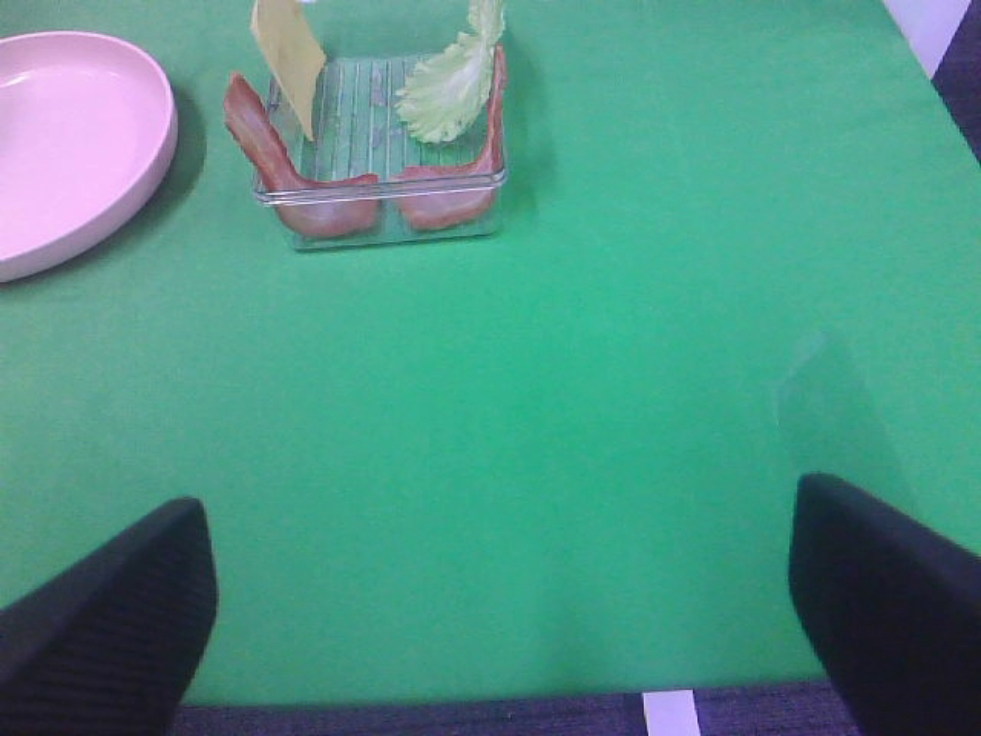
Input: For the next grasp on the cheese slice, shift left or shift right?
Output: left
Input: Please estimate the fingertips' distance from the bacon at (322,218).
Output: 0.327 meters
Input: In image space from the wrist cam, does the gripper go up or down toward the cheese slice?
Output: up
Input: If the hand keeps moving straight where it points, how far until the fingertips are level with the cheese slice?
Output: 0.417 meters
